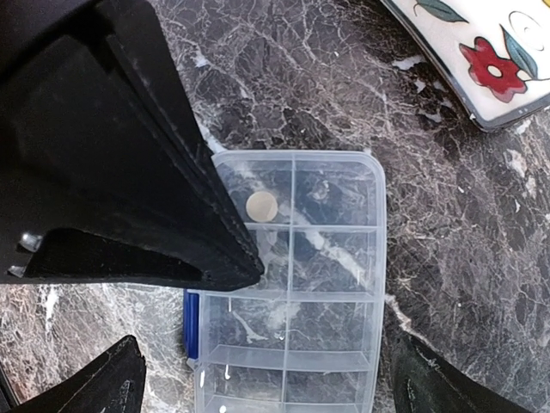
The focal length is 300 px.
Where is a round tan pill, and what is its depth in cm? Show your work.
Position in the image: (262, 206)
Edges: (246, 206), (278, 206)
Span in pixels = 278 - 246 = 32 px
True span ≈ 1.3 cm
Depth = focal length · true span / span in pixels = 300 · 1.3 / 32 = 12.2 cm
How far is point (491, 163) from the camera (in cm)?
11.1
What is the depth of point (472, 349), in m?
0.100
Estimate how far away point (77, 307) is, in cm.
12.2
